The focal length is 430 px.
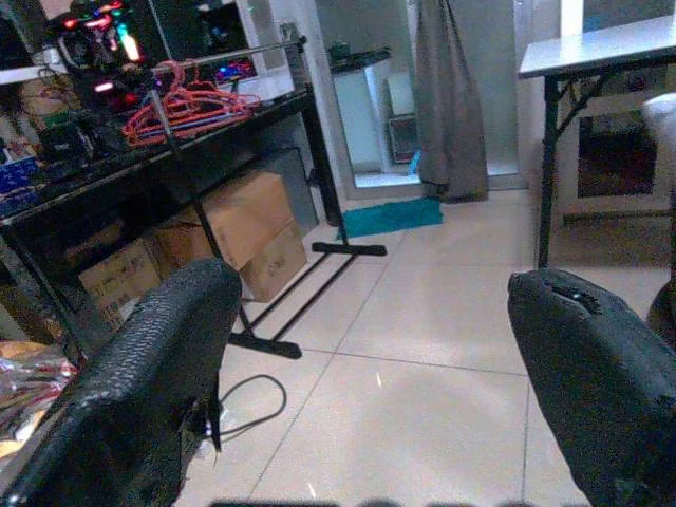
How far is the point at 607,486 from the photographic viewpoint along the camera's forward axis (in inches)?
2.74

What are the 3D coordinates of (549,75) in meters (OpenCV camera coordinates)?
(0.440, -0.381, 0.926)

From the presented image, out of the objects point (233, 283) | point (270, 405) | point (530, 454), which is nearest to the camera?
point (233, 283)

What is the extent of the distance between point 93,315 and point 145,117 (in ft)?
1.688

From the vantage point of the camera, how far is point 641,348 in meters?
0.065

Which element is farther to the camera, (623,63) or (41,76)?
(41,76)

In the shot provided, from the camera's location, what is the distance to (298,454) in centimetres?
100.8

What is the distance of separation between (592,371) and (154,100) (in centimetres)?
117.1

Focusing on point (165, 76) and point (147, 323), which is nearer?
point (147, 323)

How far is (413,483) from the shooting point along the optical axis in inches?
34.80

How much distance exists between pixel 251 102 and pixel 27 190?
0.787 meters

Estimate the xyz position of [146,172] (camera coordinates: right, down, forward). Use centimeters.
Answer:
(-52.1, -21.2, 113.4)

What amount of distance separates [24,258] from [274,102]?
1001mm

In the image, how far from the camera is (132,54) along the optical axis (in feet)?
4.331

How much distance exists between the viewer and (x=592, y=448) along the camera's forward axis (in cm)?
7.2

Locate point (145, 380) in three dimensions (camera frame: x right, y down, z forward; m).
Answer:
(-0.029, 0.018, 0.062)

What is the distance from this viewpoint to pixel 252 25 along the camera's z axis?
58.71 inches

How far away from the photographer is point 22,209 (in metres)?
0.904

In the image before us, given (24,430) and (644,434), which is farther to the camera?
(24,430)

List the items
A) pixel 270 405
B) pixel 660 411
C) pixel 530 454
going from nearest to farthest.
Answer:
pixel 660 411 → pixel 530 454 → pixel 270 405

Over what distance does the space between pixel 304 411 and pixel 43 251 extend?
0.709 meters

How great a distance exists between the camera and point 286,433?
42.07 inches

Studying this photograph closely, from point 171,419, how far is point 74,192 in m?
1.099
